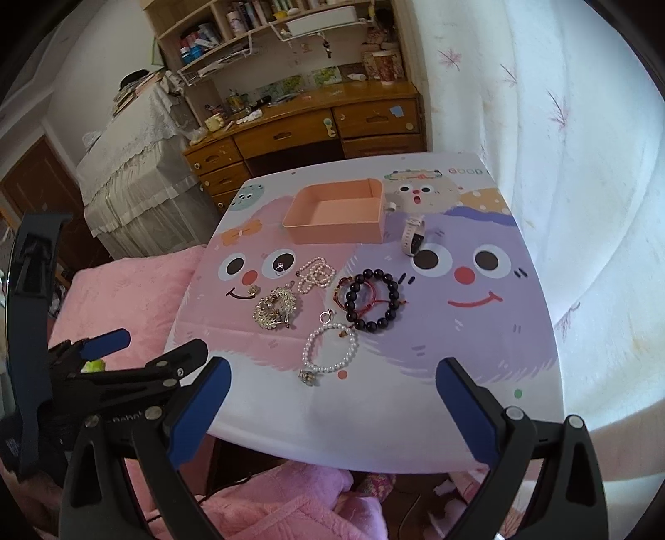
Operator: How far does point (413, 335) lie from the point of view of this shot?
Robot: 31.7 cm
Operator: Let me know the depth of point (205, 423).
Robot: 8.0 cm
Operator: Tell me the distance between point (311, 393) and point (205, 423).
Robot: 24.4 cm
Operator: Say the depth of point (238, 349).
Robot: 37.3 cm
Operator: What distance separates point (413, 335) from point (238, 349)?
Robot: 26.2 cm
